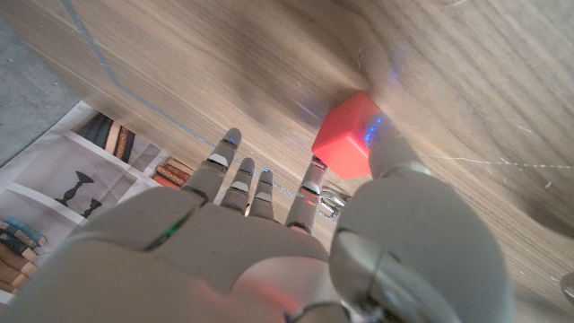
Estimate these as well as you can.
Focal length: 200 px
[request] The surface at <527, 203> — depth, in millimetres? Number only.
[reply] 159
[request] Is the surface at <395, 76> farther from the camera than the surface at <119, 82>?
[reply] Nope.
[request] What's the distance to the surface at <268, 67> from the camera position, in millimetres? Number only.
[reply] 167
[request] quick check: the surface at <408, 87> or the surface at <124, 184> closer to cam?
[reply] surface at <408, 87>
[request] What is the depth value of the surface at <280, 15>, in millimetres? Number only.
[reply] 130
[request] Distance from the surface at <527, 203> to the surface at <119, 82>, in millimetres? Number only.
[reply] 517
